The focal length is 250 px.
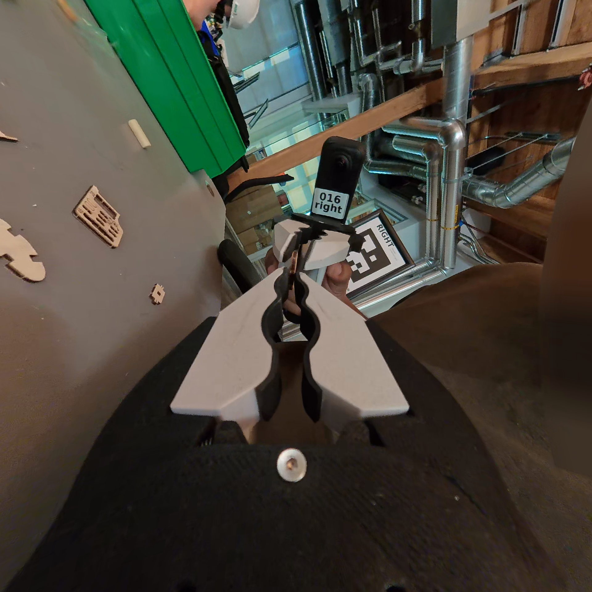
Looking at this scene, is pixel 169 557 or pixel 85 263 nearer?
pixel 169 557

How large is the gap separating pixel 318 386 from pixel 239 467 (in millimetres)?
29

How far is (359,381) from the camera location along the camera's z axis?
0.07 meters

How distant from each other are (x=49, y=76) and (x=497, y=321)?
421mm

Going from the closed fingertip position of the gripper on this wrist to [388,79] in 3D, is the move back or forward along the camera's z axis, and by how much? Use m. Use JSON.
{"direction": "forward", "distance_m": 3.187}

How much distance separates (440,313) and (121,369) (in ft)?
0.99

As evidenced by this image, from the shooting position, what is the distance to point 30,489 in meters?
0.08

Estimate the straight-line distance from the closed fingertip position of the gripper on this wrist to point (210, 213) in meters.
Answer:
0.35

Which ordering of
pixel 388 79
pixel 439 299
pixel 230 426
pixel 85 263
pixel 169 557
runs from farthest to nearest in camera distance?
pixel 388 79 > pixel 439 299 > pixel 85 263 > pixel 230 426 > pixel 169 557

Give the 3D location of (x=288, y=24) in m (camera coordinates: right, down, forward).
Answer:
(-0.143, -5.363, 4.912)

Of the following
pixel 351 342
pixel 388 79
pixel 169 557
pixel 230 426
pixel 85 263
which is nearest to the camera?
pixel 169 557

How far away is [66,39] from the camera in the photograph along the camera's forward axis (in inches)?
8.43

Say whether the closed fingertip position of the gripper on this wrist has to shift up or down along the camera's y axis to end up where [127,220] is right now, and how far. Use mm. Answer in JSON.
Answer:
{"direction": "up", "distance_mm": 43}

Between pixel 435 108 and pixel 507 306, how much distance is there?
360.9cm

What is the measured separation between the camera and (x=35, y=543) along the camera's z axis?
0.247ft

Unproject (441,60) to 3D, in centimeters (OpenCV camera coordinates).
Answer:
(133.9, -217.0, 229.3)

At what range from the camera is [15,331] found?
0.304ft

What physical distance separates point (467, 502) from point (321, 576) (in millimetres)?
29

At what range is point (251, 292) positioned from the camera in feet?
0.36

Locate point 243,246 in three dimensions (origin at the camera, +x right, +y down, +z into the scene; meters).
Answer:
(-0.980, -0.923, 4.603)

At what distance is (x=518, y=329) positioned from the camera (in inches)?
9.26

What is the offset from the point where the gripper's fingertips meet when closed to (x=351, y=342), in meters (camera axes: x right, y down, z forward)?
(0.019, 0.030, -0.068)

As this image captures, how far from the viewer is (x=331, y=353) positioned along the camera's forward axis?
0.08m

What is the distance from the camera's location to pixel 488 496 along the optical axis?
0.05 m

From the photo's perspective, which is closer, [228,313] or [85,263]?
[228,313]

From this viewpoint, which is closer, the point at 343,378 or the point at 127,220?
the point at 343,378

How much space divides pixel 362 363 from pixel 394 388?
1.1 centimetres
